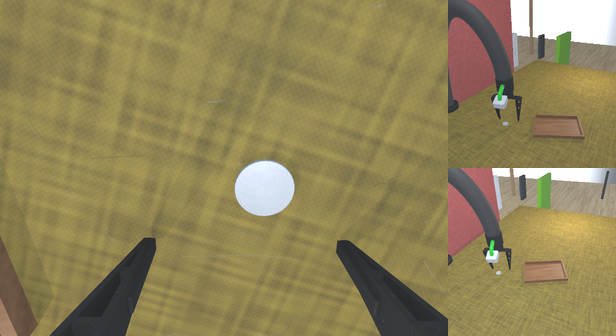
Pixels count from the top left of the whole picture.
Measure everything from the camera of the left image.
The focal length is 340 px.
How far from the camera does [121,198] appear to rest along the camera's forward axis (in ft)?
0.434

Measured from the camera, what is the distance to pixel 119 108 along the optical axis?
0.121m

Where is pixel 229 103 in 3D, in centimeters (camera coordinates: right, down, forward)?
(0.2, -2.3, 11.9)

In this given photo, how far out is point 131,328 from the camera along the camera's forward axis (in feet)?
0.504

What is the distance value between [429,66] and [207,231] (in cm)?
10.0

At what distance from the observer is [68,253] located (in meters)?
0.141

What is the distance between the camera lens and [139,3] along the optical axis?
10.9cm

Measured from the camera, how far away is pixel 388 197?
0.426ft

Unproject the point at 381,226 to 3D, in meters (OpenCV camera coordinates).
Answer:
(0.062, 0.023, 0.134)

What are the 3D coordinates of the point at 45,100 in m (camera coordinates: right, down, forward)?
(-0.064, -0.024, 0.120)

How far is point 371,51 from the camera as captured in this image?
11.3 centimetres

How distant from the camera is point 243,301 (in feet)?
0.484

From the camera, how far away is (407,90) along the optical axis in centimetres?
11.7
